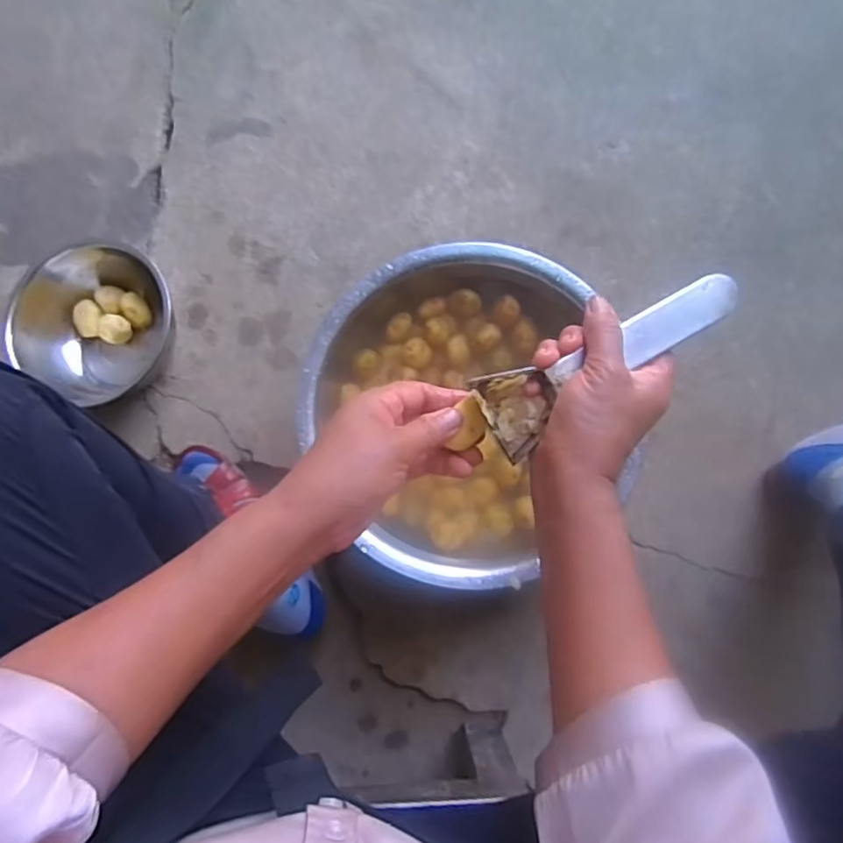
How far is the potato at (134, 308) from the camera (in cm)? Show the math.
Opposite edges: (122, 294), (150, 326)
Physical size ~ 5.0 cm
Size in the image = sqrt((150 - 122)**2 + (326 - 294)**2) = 43 px
Focal length ~ 610 px
Distance from the camera = focal length * physical size / size in the image = 610 * 5.0 / 43 = 70.9 cm
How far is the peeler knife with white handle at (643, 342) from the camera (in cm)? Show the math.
Opposite edges: (481, 412), (736, 297)
Physical size ~ 18.0 cm
Size in the image = sqrt((736 - 481)**2 + (412 - 297)**2) = 280 px
Distance from the camera = focal length * physical size / size in the image = 610 * 18.0 / 280 = 39.2 cm
